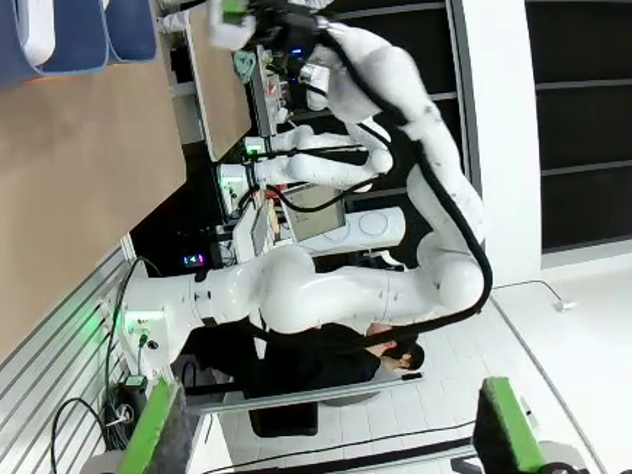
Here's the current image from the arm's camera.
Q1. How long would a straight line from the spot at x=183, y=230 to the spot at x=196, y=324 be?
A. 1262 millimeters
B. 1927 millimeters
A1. A

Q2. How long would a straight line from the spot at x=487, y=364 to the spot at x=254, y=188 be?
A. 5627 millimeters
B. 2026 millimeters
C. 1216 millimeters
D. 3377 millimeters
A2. B

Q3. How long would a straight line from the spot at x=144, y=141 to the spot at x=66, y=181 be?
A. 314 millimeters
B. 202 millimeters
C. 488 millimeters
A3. A

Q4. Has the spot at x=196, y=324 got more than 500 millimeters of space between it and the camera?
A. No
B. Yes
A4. B

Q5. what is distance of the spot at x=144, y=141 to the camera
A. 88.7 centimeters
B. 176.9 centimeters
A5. A

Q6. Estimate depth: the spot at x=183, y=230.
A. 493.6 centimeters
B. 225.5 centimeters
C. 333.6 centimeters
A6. B

